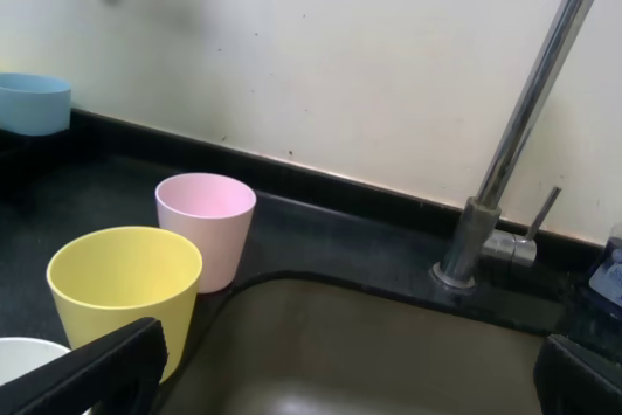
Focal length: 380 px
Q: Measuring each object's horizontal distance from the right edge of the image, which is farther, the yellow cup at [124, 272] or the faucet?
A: the yellow cup
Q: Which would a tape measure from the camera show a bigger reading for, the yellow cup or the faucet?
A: the faucet
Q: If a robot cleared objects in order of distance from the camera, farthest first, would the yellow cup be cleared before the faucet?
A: no
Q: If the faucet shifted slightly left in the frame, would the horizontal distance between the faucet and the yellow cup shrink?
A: yes
